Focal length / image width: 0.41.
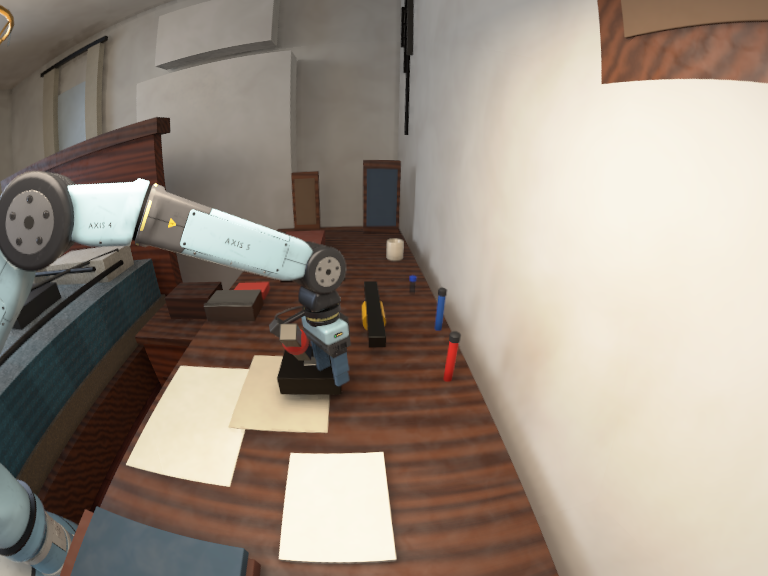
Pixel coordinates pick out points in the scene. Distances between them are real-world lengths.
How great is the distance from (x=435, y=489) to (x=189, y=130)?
2703 millimetres

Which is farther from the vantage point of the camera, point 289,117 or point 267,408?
point 289,117

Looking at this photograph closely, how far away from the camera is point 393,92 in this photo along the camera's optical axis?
222.7 centimetres

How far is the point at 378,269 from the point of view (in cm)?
139.1

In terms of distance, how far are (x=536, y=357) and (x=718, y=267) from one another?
0.427 m

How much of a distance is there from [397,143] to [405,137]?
1.254 feet

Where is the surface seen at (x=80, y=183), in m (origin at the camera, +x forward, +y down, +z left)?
(1.376, -0.733, 2.129)

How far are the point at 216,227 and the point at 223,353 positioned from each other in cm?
57.3

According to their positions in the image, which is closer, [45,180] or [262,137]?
[45,180]

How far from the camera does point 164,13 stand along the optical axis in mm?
1569

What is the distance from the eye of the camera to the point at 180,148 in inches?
77.80

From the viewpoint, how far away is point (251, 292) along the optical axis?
1.030 m

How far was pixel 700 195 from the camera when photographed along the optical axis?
20.4 cm

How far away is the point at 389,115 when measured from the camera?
2313 mm

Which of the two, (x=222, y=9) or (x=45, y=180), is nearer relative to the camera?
(x=45, y=180)

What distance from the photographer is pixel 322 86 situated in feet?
7.062

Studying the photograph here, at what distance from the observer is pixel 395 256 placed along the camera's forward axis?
147.6cm

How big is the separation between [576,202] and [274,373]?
0.761 meters

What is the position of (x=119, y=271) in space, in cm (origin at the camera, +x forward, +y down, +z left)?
(141.1, -9.9, 158.4)

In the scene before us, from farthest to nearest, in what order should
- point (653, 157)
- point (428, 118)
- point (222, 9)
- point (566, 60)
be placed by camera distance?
point (222, 9) > point (428, 118) > point (566, 60) > point (653, 157)

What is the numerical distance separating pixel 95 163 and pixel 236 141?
1094mm

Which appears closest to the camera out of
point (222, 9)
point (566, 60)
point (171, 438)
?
point (566, 60)

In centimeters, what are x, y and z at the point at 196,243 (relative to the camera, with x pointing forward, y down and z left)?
(35.1, -5.7, 24.1)
